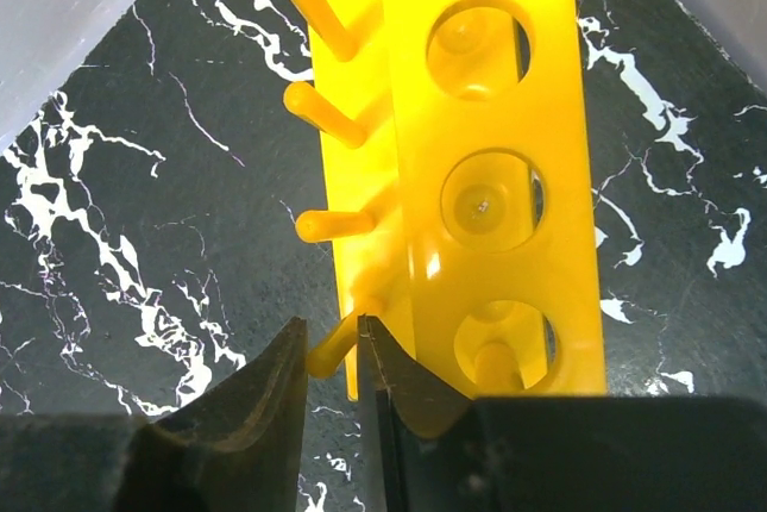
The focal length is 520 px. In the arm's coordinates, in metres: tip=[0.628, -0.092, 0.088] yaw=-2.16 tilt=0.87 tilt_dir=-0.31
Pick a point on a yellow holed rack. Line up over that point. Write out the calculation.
Yellow holed rack: at (498, 193)
Where the gripper would land: (364, 294)
Gap right in the image ≈ 0.052 m
Gap up in the image ≈ 0.034 m
Image right, in the arm's axes = (cos(yaw), sin(yaw)) = (cos(-2.16), sin(-2.16)) = (-0.556, -0.831)
Image up, in the arm's axes = (-sin(yaw), cos(yaw)) = (0.831, -0.556)
Move = gap right × image right + gap up × image up = 0.052 × (-0.556, -0.831) + 0.034 × (0.831, -0.556) = (-0.001, -0.062) m
Target = tip + move = (0.628, -0.092) + (-0.001, -0.062) = (0.627, -0.154) m
Length of the move = √((-0.001)² + (-0.062)²) = 0.062 m
Lined up to begin with (within 0.02 m)? 0.062 ≥ 0.02, so no
